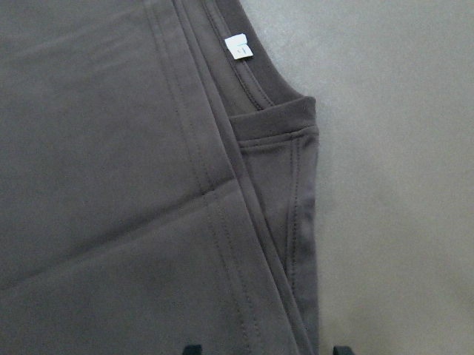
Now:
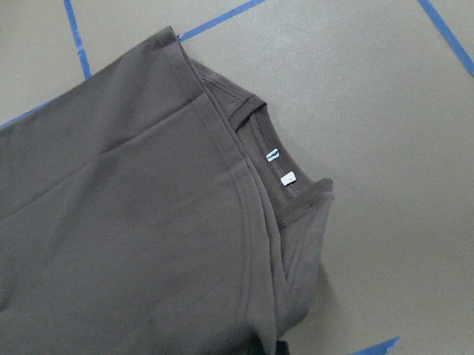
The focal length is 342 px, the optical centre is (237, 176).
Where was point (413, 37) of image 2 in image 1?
out of view
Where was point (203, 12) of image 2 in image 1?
out of view
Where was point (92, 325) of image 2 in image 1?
out of view
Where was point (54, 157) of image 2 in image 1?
out of view
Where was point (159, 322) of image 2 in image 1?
out of view
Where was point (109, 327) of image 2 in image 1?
out of view
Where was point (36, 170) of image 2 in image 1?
out of view
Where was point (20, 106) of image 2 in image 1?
out of view
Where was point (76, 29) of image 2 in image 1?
out of view
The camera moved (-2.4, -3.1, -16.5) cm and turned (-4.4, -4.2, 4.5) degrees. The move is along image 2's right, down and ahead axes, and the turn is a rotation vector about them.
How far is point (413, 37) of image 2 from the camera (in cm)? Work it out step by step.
Same point in image 1: out of view, so can't triangulate
Estimated depth ~ 36.3 cm
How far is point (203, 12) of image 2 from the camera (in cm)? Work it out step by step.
Same point in image 1: out of view, so can't triangulate
Estimated depth ~ 43.3 cm
